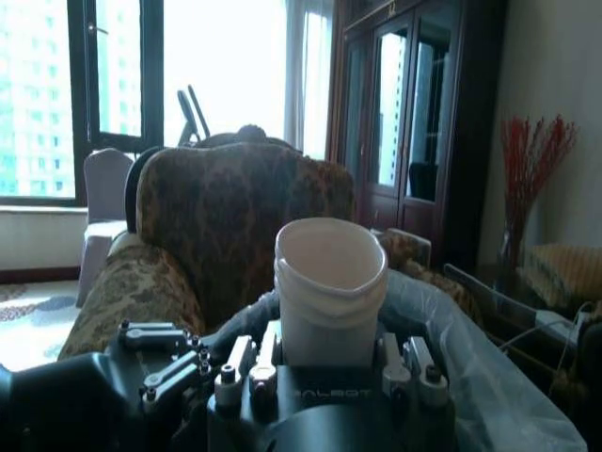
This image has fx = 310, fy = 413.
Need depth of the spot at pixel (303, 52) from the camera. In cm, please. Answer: 319.3 cm from the camera.
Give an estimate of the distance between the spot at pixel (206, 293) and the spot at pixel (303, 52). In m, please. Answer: About 2.584 m apart.
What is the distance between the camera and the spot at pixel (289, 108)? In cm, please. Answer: 325.5 cm from the camera.
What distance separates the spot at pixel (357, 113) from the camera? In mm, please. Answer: Roughly 3123 mm from the viewpoint.
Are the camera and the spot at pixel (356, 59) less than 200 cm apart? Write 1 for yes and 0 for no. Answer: 0
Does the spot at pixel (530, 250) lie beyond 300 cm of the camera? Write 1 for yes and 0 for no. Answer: 0
